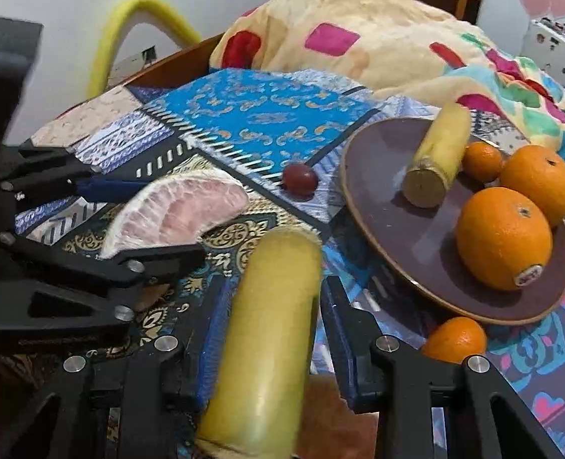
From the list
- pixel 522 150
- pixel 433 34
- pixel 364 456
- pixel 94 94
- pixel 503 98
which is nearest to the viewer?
pixel 364 456

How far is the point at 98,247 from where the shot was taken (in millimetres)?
172

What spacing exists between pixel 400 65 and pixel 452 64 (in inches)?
4.96

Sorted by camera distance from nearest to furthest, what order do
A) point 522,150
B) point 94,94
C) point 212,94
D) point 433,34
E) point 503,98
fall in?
1. point 522,150
2. point 212,94
3. point 503,98
4. point 433,34
5. point 94,94

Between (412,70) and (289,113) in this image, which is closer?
(289,113)

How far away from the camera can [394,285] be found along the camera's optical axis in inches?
6.46

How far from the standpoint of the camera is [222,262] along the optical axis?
17.2cm

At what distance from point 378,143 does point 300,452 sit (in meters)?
0.209

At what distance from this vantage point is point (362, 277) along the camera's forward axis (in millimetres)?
168

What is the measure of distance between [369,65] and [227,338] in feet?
1.603

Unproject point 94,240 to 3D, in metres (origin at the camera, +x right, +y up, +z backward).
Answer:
(-0.122, -0.009, -0.175)

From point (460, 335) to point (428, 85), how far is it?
0.399 meters

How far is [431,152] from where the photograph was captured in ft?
0.585

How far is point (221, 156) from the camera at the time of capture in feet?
0.757

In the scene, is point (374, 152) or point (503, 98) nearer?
point (374, 152)

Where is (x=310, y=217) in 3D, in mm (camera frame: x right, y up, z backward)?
(18, 7, -194)

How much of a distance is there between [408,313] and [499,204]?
0.078 meters

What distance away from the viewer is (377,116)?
273 mm

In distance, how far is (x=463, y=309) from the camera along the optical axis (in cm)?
13.0

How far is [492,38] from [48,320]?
212.3cm

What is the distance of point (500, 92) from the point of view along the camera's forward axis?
41.3 cm

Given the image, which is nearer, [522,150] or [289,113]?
[522,150]

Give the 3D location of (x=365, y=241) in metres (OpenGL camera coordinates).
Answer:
(0.050, -0.008, -0.182)
